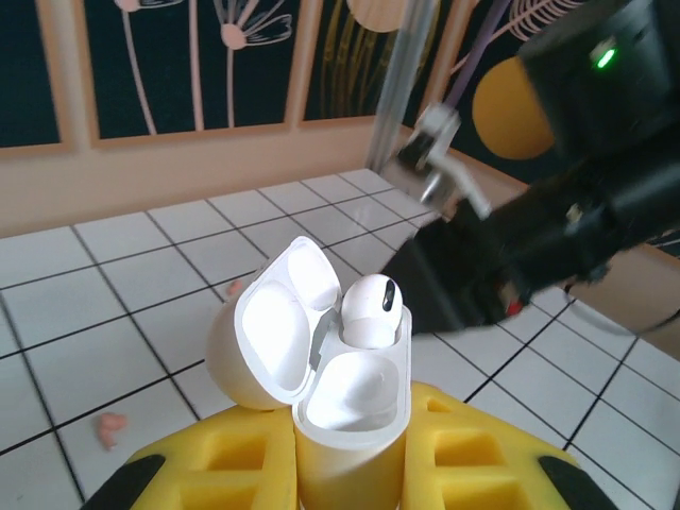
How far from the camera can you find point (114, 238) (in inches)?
22.20

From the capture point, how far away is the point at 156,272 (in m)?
0.528

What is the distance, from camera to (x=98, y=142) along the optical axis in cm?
54.7

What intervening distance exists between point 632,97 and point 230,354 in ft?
0.685

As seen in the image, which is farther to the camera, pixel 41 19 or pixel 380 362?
pixel 41 19

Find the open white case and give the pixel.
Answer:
(356, 387)

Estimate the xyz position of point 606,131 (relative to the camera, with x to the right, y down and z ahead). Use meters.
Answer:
(0.126, -0.059, 0.196)

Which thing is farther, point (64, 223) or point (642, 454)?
point (64, 223)

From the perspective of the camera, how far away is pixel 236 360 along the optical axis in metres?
0.069

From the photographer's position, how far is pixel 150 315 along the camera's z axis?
1.544 feet

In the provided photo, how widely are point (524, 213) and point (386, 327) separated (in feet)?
0.549

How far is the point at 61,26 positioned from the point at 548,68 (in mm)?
510

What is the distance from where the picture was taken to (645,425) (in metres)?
0.490

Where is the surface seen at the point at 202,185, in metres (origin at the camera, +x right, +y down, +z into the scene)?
(-0.224, -0.119, 0.694)

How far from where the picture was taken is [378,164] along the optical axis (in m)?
0.967

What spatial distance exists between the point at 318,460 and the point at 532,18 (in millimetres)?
817

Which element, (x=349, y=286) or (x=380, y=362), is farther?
(x=349, y=286)

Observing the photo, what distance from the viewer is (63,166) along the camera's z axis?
1.746ft
